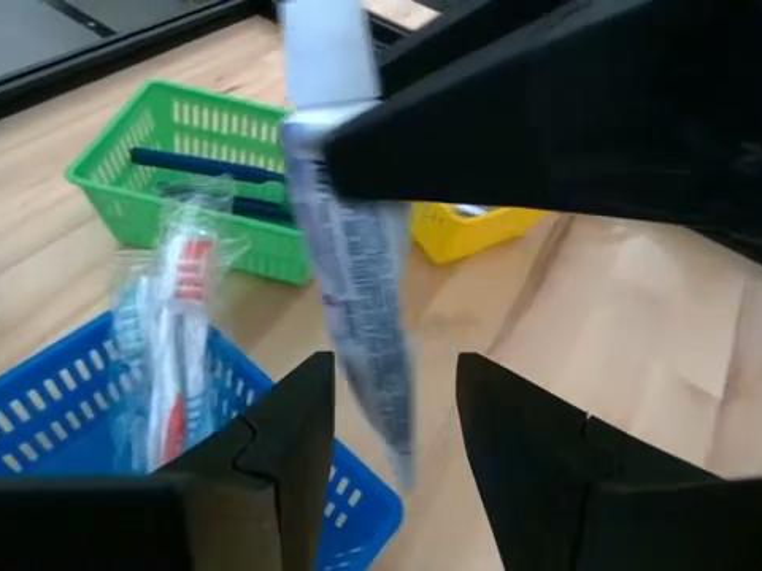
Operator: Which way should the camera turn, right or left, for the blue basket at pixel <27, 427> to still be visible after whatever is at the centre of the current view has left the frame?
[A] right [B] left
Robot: [B]
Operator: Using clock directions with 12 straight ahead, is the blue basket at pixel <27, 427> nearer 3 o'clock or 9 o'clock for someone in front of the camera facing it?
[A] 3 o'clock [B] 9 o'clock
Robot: [A]
